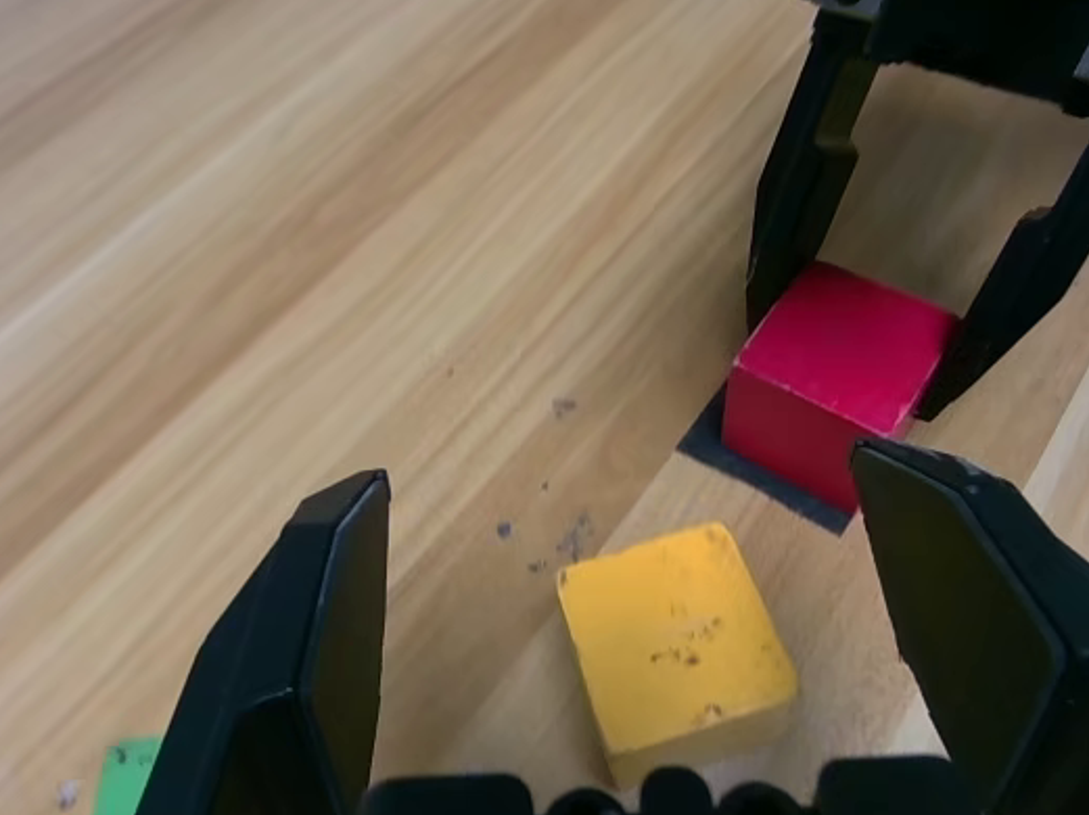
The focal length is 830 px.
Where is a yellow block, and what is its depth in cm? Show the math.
Location: (674, 650)
Endpoints: (640, 545), (713, 747)
Span in the image = sqrt((713 - 640)^2 + (747 - 545)^2) = 215 px
Actual span: about 4.3 cm
Depth = focal length * actual span / span in the image = 830 * 4.3 / 215 = 16.6 cm
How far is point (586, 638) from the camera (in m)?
0.166
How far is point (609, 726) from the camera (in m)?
0.156
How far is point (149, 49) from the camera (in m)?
0.368
